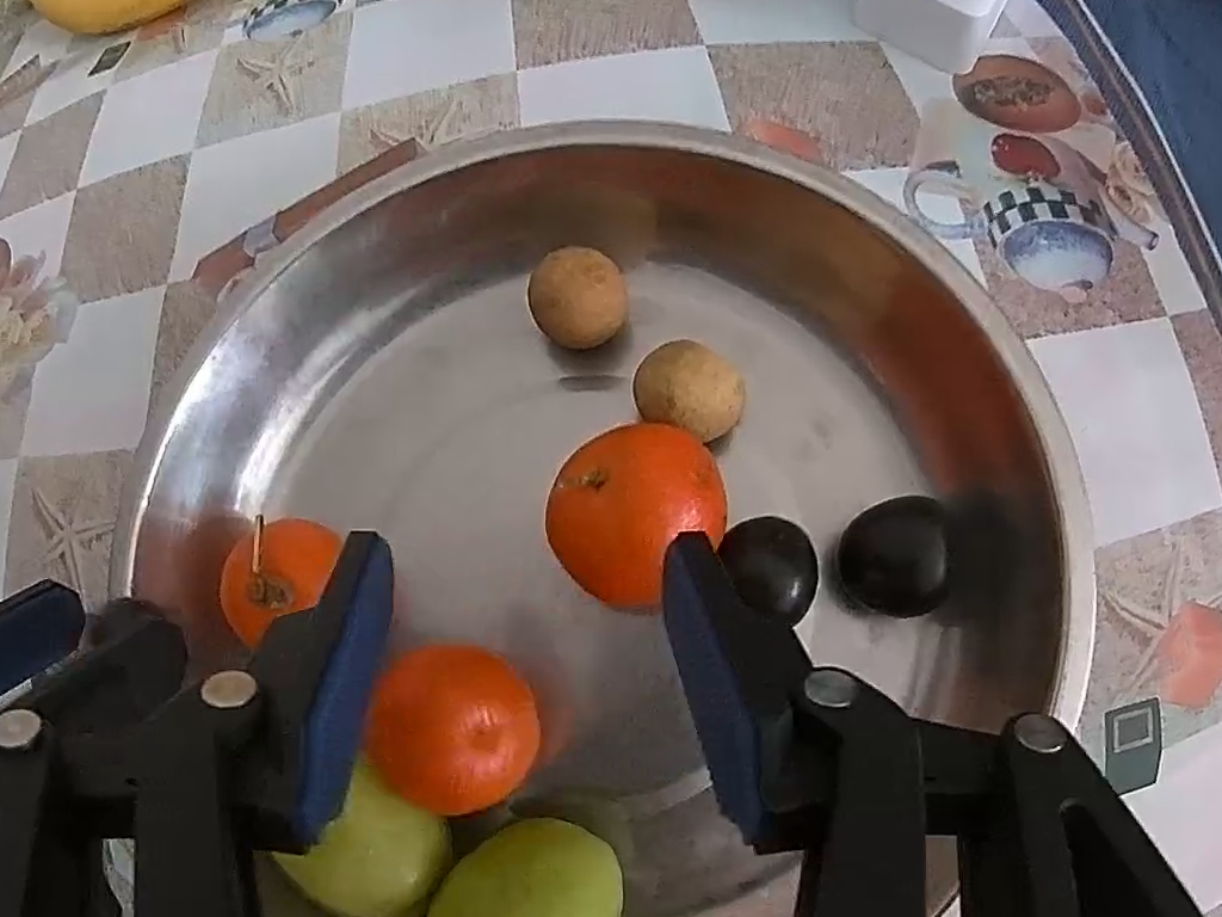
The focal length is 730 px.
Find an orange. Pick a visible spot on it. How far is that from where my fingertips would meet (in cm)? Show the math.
Where the fingertips would meet: at (528, 565), depth ~ 12.9 cm
Orange: at (641, 482), depth ~ 14.5 cm
Forward = object depth - fingertip depth = 14.5 - 12.9 = 1.6 cm
Right of the fingertips ~ 2.3 cm
Down from the fingertips ~ -1.2 cm
Distance = sqrt(forward**2 + right**2 + down**2) = sqrt(1.6**2 + 2.3**2 + (-1.2)**2) = 3.0 cm
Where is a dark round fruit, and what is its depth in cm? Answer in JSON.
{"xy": [766, 558], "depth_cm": 14.7}
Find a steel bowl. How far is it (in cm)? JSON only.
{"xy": [376, 380], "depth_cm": 20.4}
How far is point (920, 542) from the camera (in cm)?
13.9
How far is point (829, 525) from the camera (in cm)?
16.5
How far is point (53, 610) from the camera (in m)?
0.139
